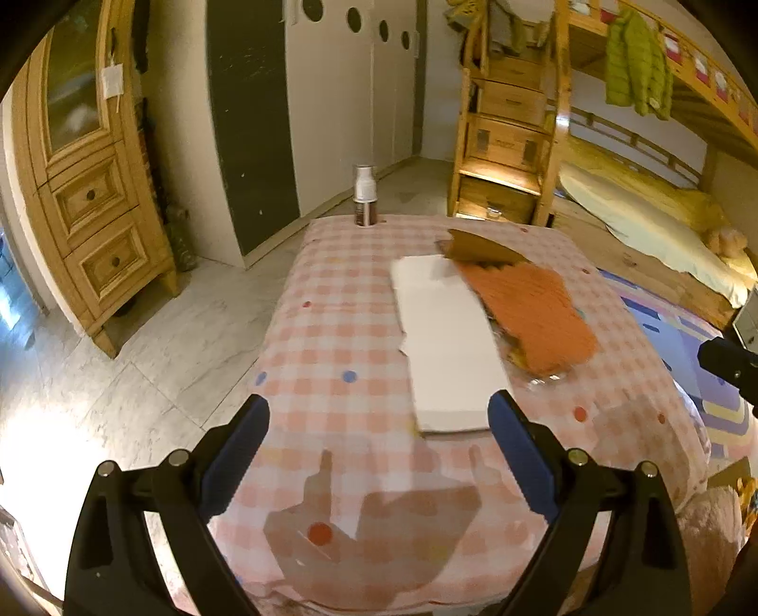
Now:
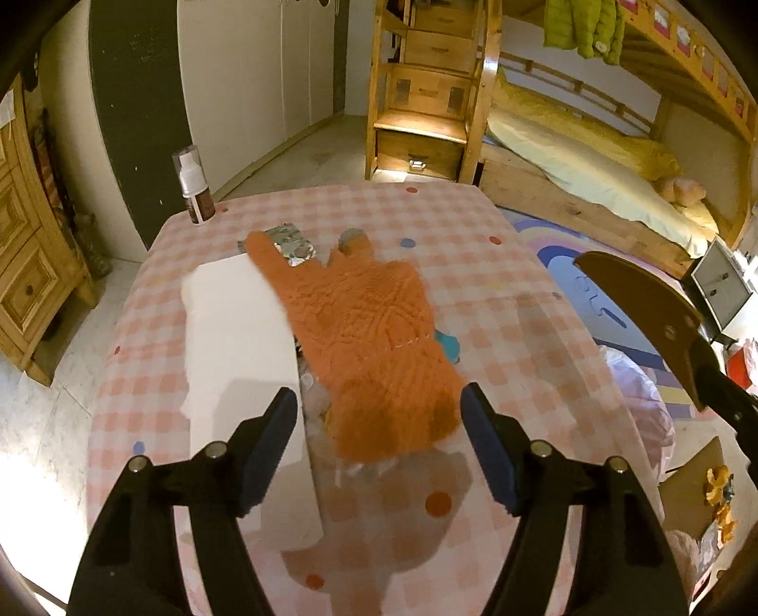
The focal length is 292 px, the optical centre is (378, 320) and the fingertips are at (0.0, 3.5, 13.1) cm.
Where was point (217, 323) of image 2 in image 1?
[421, 294]
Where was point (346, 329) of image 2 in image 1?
[524, 301]
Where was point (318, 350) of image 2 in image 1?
[507, 314]
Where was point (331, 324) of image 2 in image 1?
[514, 299]
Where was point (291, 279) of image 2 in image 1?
[479, 271]
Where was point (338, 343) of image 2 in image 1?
[520, 309]
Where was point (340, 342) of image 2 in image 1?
[522, 308]
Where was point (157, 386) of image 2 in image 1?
[365, 332]
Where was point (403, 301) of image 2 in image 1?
[555, 289]
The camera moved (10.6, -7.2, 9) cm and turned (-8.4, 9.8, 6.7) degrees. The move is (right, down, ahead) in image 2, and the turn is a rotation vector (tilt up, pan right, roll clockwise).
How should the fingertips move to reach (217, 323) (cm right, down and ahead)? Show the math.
In image 1: (421, 294)
Lens distortion: too large to triangulate
Estimated depth ≈ 19.0 cm
Right of the camera ≈ -11.7 cm
Down from the camera ≈ 0.3 cm
From the fingertips = (right, down, depth) - fingertips = (-11.7, 0.3, 19.0) - (0.0, 3.5, 13.1) = (-11.7, -3.2, 5.9) cm
Between the fingers? no
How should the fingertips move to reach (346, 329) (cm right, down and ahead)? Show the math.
In image 1: (524, 301)
Lens distortion: too large to triangulate
Estimated depth ≈ 16.7 cm
Right of the camera = (x - centre x) · depth / focal length = (346 - 378) · 16.7 / 292 = -1.8 cm
Down from the camera = (y - centre y) · depth / focal length = (329 - 320) · 16.7 / 292 = 0.5 cm
From the fingertips = (right, down, depth) - fingertips = (-1.8, 0.5, 16.7) - (0.0, 3.5, 13.1) = (-1.8, -3.0, 3.6) cm
Between the fingers? no
